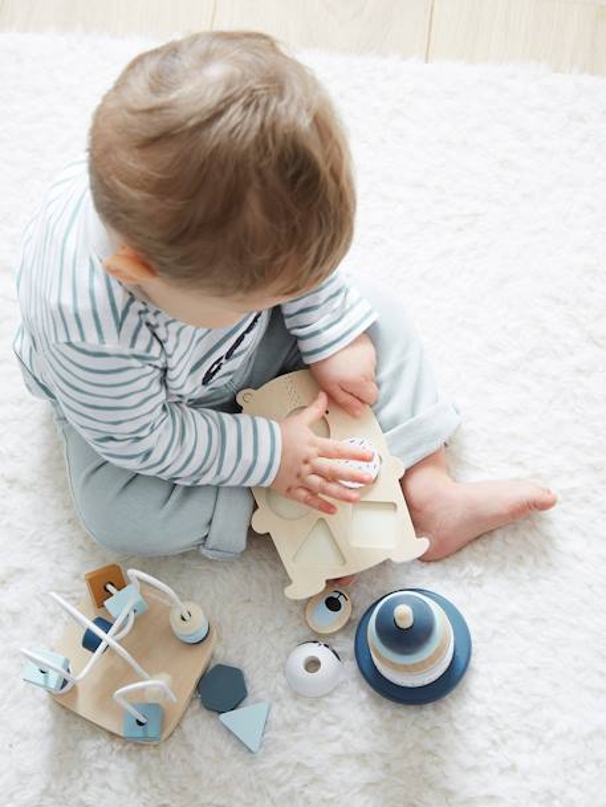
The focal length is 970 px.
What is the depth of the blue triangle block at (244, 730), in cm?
89.2
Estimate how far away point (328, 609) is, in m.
0.93
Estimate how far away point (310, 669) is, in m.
0.90
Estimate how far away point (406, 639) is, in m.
0.86
